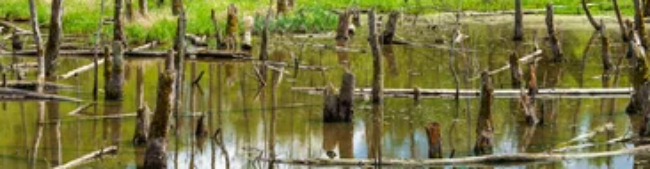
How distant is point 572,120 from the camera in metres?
16.6

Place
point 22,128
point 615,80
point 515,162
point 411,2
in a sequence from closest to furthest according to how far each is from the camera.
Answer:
point 515,162, point 22,128, point 615,80, point 411,2

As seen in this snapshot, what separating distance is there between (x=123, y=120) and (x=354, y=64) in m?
7.89

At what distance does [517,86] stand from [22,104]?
23.4 ft

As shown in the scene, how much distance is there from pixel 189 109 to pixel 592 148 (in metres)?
5.78

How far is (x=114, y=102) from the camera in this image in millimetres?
18004

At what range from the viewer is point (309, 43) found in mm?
27158

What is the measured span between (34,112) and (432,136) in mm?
6123

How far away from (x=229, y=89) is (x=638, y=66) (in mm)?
6874

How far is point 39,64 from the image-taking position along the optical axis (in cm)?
1764

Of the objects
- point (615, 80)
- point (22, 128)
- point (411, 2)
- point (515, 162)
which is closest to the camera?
point (515, 162)

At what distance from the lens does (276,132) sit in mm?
15826

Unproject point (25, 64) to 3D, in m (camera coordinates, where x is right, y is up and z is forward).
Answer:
(-4.86, 0.32, 21.23)

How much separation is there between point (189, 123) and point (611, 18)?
19.4 m

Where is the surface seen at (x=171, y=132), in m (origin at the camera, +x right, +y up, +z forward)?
(-1.82, -0.57, 15.46)

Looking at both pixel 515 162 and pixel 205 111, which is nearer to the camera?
pixel 515 162

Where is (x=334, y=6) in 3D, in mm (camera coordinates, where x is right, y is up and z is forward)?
(269, 2146, 35621)

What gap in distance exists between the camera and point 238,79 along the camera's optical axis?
21.3 m

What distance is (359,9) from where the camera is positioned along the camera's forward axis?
3466 centimetres

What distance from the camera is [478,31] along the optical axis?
30.7 meters

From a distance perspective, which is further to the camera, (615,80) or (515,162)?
(615,80)

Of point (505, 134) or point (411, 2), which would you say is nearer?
point (505, 134)

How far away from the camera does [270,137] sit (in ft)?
50.5
